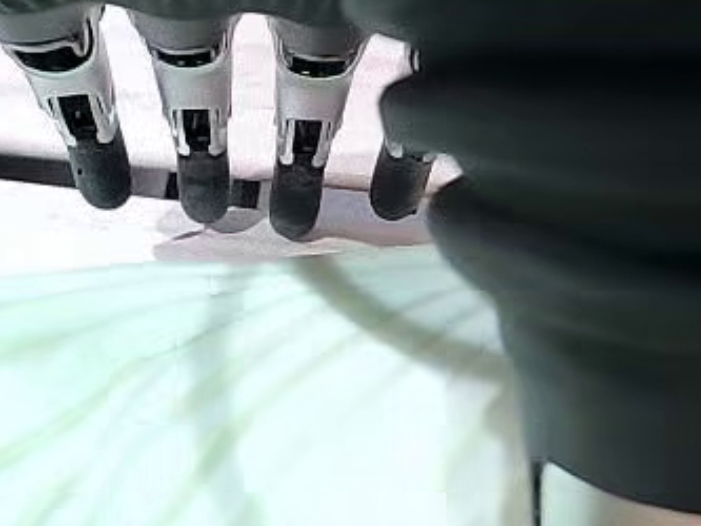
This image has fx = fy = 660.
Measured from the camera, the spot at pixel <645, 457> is 7 centimeters away.
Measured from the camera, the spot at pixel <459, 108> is 6 centimeters away.
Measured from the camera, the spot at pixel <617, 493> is 7 centimeters away.
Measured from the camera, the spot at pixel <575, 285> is 6 centimeters away.
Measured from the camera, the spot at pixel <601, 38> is 5 centimeters away.
